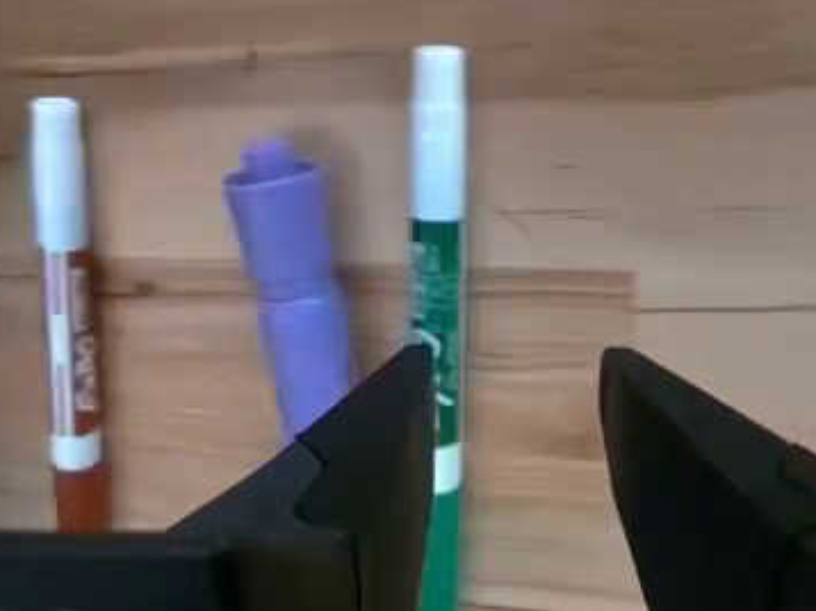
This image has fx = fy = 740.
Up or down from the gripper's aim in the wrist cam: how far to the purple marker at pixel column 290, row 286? up by 0.3 cm
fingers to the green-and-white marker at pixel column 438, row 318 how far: 3.5 cm
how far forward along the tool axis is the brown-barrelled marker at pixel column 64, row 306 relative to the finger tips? 5.2 cm
